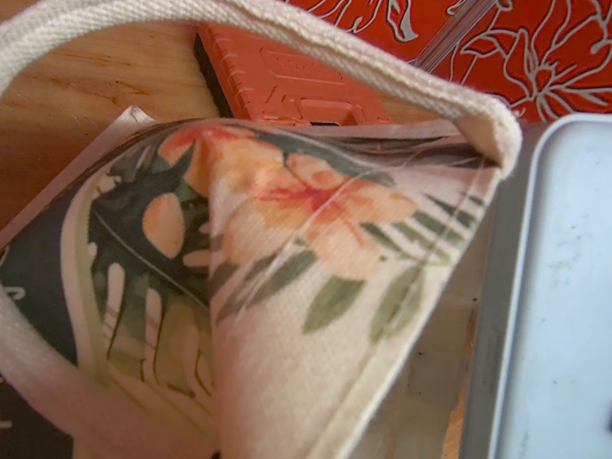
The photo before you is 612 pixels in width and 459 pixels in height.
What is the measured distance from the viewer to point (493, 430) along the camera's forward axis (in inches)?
7.28

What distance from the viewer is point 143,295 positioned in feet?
0.397

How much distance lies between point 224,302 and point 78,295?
7.0cm

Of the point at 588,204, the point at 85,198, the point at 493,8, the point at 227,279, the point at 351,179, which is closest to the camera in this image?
the point at 227,279

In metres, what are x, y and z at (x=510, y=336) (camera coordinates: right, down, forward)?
(0.086, 0.044, 0.181)

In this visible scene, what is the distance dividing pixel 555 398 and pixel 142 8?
21.9cm

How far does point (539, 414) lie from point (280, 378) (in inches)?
6.47

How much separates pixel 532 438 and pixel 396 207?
0.148 meters

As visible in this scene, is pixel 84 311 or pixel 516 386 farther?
pixel 516 386

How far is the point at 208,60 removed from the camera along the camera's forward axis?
0.500 m

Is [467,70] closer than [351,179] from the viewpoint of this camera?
No

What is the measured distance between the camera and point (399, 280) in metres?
0.084

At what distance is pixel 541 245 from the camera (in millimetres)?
173

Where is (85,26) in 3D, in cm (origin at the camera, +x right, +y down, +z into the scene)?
(-6.9, -6.0, 11.4)

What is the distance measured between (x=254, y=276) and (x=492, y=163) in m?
0.078

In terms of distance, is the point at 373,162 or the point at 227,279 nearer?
the point at 227,279

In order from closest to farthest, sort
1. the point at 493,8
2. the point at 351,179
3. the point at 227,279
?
the point at 227,279
the point at 351,179
the point at 493,8

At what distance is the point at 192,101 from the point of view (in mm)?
478

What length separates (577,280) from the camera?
0.587ft

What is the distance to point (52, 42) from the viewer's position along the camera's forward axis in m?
0.113

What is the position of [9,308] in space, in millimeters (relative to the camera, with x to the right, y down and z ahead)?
(-88, 22, 100)

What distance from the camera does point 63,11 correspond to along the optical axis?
0.111m
